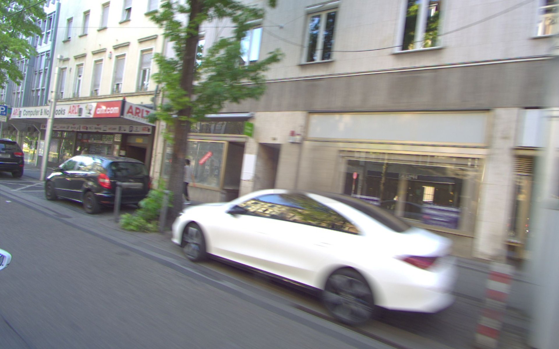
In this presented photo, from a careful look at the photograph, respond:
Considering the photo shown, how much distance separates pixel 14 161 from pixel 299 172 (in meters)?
13.4

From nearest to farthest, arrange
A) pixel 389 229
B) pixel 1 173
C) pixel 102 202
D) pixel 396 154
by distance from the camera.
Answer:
pixel 389 229 → pixel 102 202 → pixel 396 154 → pixel 1 173

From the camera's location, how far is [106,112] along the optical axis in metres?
13.7

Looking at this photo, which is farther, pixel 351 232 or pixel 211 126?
pixel 211 126

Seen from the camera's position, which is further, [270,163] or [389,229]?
[270,163]

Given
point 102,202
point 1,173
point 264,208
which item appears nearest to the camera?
point 264,208

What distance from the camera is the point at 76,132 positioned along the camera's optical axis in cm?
1907

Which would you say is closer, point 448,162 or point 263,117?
point 448,162

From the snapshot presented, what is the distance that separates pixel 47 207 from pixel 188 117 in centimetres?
505

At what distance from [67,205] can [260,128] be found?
679 centimetres

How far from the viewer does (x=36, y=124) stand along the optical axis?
22071 millimetres

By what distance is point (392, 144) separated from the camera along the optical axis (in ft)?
27.9

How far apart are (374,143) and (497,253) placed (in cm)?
411

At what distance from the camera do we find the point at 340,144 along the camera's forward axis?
30.7 feet

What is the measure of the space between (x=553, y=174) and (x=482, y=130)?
365 cm

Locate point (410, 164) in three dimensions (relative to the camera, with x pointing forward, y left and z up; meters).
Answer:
(8.35, -3.77, 0.51)

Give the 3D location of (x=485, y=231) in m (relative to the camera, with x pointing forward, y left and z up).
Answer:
(7.19, -5.13, -1.20)

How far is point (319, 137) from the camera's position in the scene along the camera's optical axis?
32.3ft

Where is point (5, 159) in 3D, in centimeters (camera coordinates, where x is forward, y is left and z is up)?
(1302, 1250, 99)

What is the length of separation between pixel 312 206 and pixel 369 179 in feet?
45.3

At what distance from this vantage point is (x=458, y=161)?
25.2ft

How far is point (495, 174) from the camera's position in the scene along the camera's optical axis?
719 cm

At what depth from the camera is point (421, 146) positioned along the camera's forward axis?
8099 mm
